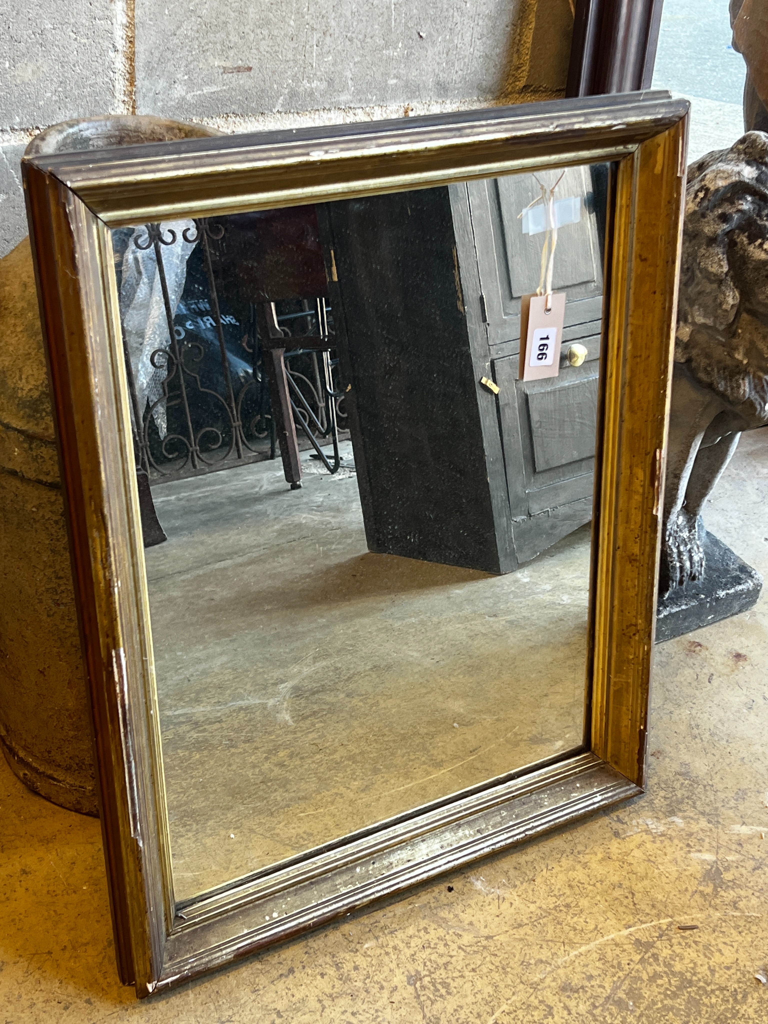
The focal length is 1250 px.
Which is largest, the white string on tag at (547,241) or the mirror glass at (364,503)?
The mirror glass.
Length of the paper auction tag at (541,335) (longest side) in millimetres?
close to 66 mm
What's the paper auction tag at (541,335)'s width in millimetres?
Approximately 32 mm.
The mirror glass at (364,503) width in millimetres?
About 354 mm, judging by the image.
